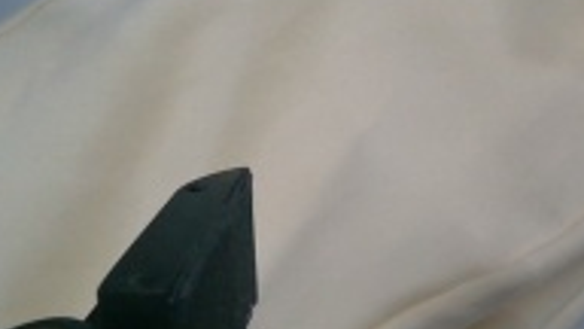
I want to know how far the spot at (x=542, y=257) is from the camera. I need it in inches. About 5.3in.
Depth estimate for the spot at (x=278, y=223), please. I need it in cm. About 16.4cm.
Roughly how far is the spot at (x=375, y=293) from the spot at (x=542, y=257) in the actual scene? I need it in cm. About 4.0cm.
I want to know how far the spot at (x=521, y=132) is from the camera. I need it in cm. About 16.1cm.
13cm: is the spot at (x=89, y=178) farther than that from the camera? Yep.
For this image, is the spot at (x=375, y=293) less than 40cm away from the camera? Yep.
